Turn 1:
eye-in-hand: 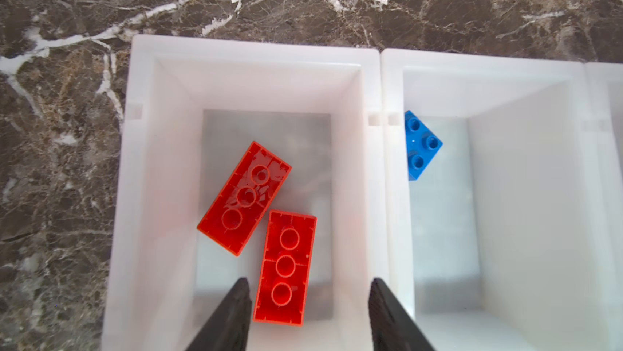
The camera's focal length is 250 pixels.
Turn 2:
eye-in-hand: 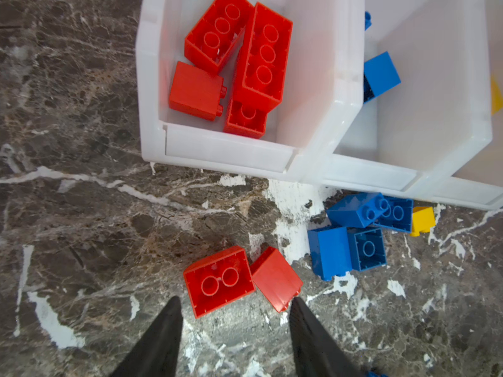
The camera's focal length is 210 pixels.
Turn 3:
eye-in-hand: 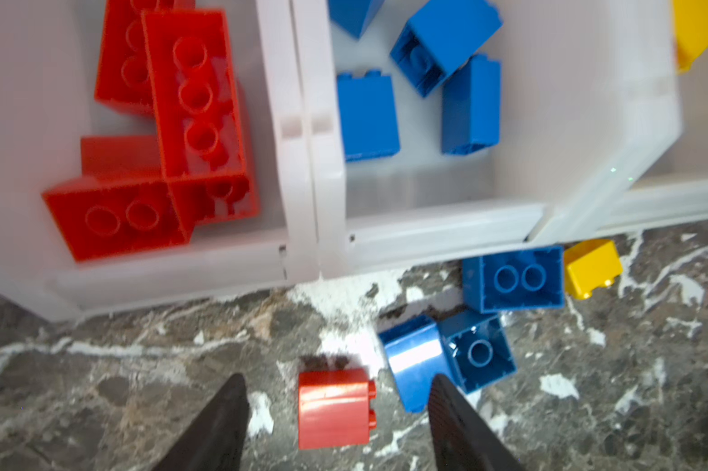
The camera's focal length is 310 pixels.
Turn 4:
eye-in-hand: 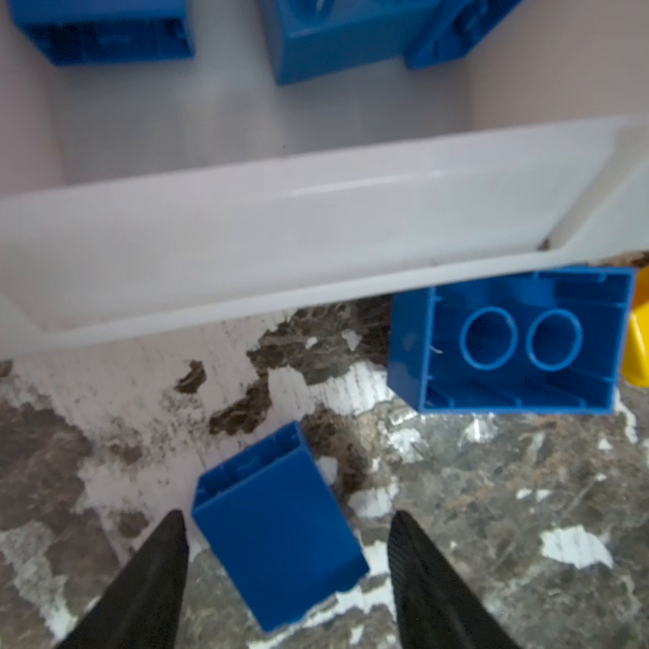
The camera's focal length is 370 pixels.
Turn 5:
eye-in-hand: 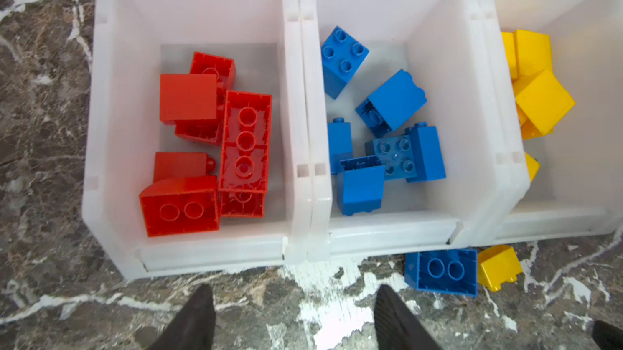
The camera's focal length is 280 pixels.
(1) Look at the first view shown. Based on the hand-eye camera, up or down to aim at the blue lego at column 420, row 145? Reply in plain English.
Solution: In the picture, up.
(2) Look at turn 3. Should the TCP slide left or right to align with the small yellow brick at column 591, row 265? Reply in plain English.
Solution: Right for the small yellow brick at column 591, row 265.
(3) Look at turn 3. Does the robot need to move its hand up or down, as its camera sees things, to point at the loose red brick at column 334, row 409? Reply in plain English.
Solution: I'd say down.
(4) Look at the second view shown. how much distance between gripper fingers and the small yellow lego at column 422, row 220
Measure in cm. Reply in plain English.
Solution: Estimated at 23.6 cm.
